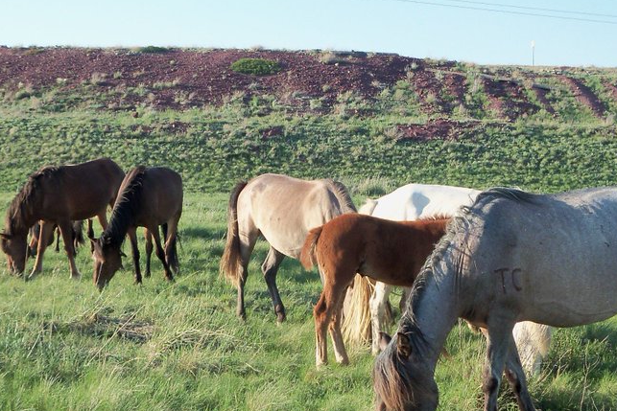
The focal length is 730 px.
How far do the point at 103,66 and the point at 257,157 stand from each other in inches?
870

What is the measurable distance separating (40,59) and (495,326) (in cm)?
4909

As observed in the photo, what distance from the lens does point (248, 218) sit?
33.7ft

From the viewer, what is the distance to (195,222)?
16.6 m

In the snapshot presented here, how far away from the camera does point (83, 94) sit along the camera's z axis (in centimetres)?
4206

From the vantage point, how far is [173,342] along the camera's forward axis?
7.03 metres

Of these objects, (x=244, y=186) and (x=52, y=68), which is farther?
(x=52, y=68)

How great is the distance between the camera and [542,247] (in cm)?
526

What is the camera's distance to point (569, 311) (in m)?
5.32

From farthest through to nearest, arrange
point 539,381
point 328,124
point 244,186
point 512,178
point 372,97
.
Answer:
point 372,97 → point 328,124 → point 512,178 → point 244,186 → point 539,381

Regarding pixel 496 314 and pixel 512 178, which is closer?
pixel 496 314

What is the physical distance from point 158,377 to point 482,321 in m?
2.70

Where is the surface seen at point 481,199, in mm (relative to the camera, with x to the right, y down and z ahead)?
(1311, -44, 5503)

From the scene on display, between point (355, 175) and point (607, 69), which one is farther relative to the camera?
point (607, 69)

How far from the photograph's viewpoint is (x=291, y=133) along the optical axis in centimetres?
3278

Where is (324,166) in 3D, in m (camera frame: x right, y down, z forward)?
(0.66, -1.50, 28.52)

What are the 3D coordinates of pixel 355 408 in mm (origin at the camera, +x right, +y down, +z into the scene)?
(367, 1587, 5600)

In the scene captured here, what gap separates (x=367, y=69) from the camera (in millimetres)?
48093

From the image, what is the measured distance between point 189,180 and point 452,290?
21.6m

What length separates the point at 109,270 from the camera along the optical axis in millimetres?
10839

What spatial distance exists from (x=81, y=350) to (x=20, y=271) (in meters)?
5.54

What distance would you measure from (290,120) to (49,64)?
66.2ft

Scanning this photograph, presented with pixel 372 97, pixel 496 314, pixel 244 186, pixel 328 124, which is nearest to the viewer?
pixel 496 314
